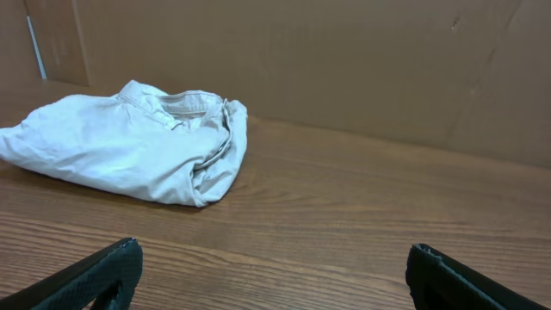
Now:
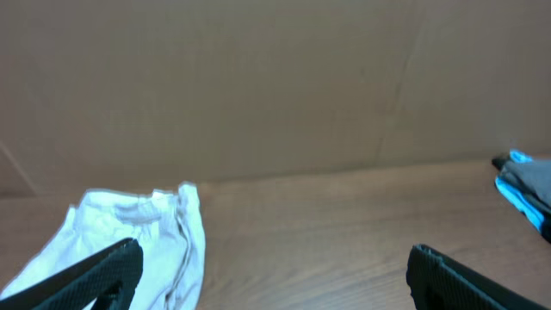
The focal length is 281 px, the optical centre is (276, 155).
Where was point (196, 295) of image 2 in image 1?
[227, 184]
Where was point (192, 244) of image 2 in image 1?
[232, 143]
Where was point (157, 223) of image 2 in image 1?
[199, 119]
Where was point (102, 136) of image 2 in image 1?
[169, 31]
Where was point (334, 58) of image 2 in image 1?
out of view
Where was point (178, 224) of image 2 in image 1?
[224, 116]
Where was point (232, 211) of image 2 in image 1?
[278, 141]
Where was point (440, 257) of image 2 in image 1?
on the gripper
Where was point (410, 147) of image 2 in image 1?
[490, 134]
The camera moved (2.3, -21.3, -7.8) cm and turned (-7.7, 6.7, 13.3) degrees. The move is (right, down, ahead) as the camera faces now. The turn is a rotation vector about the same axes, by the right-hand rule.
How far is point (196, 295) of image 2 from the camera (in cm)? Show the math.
Same point in image 1: (227, 184)
Lens distortion: small
Without the rotation = (227, 184) rotated by (7.7, -6.7, -13.3) degrees = (197, 161)
Shift in y = 161 - 295 = -134 px
Pixels from centre = 161 - 155 = 6 px
Depth = (focal length * move down - pixels from centre * move ahead) / shift = (281 * (-21.3) - 6 * (-7.8)) / (-134) = (-5985.3 - (-46.8)) / (-134) = -5938.5 / (-134) = 44.3 cm
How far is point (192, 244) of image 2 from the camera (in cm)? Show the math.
Same point in image 1: (232, 143)
Lens distortion: small
Without the rotation = (232, 143) rotated by (7.7, -6.7, -13.3) degrees = (191, 119)
Shift in y = 119 - 244 = -125 px
Pixels from centre = 119 - 155 = -36 px
Depth = (focal length * move down - pixels from centre * move ahead) / shift = (281 * (-21.3) - (-36) * (-7.8)) / (-125) = (-5985.3 - 280.8) / (-125) = -6266.1 / (-125) = 50.1 cm
